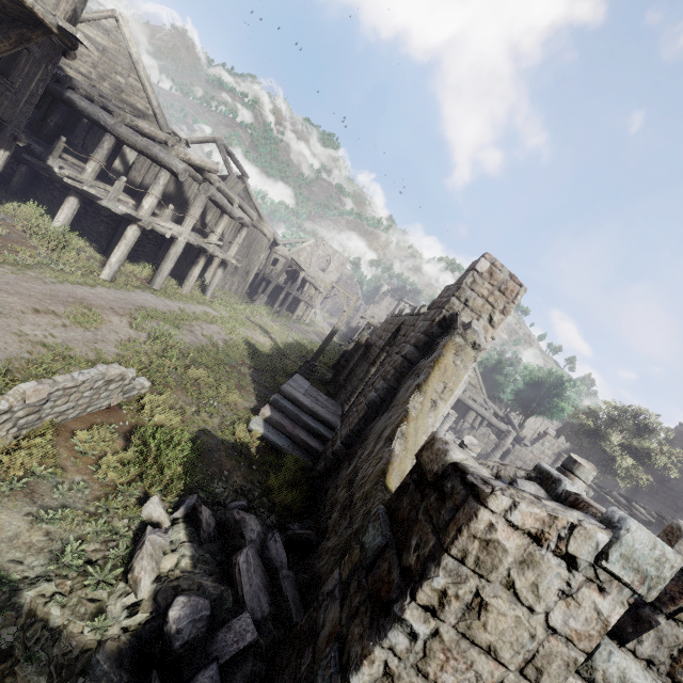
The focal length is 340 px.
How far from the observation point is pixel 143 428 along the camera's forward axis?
247 inches

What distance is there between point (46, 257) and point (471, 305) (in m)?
12.5

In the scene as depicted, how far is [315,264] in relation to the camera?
55.2 meters

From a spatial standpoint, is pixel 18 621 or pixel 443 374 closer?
pixel 18 621

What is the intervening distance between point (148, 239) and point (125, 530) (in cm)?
1432

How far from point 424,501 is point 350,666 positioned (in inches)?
52.3

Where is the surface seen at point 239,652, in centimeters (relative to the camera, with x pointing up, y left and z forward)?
(-348, 114, 382)

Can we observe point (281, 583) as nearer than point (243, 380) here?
Yes

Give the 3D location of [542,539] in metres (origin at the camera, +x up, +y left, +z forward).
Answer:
(-1.40, -1.42, 2.41)

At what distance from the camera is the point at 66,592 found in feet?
12.5

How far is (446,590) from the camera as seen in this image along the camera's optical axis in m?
2.45

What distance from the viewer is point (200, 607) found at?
388 centimetres

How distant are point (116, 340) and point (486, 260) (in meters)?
9.07

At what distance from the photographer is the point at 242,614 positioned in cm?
407

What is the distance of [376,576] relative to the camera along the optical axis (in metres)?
3.04

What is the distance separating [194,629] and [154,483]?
8.46 feet

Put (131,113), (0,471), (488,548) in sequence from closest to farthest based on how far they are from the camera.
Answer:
(488,548), (0,471), (131,113)

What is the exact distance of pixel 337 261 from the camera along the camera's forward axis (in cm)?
5528

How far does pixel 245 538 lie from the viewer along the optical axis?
501 cm

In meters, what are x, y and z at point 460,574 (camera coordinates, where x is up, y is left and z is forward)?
(-1.66, -0.85, 2.44)

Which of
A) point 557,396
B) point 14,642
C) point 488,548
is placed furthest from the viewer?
point 557,396

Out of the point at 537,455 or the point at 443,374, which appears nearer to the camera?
the point at 443,374

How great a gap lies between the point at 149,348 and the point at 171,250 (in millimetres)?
6598
